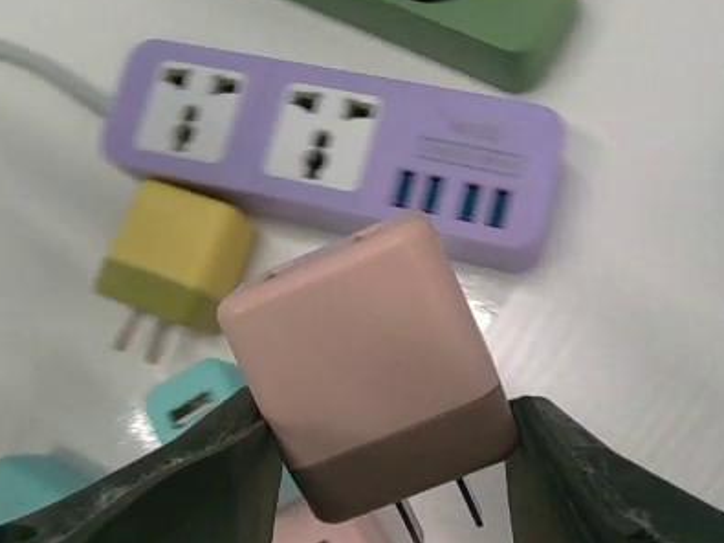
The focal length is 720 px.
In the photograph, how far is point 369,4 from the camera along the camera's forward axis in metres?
0.261

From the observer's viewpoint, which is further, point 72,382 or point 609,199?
point 72,382

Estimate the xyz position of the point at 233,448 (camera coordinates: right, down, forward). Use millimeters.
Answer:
(-20, 28, 111)

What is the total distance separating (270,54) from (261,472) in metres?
0.201

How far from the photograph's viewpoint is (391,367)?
120 millimetres

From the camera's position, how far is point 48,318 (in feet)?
0.933

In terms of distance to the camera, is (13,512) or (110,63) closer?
(13,512)

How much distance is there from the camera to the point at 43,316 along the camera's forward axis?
0.935 feet

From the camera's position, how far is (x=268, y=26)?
11.57 inches

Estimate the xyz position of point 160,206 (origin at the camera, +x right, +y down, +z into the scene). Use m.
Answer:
(-0.070, -0.022, 0.256)

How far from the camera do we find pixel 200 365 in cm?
18.9

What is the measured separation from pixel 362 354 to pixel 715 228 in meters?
0.170

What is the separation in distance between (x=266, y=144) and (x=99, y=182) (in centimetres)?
8.6

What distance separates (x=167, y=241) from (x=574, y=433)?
175 mm

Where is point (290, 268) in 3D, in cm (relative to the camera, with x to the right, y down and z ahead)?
(-1.2, 0.0, 12.6)

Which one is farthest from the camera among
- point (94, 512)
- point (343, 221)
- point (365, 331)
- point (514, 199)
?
point (343, 221)

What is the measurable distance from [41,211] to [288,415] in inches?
8.43

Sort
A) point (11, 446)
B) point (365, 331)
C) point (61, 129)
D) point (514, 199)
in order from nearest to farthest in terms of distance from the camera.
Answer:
point (365, 331), point (514, 199), point (11, 446), point (61, 129)

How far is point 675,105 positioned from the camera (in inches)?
9.86

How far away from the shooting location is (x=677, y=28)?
0.844ft

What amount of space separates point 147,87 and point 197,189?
1.60 inches

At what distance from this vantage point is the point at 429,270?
119mm
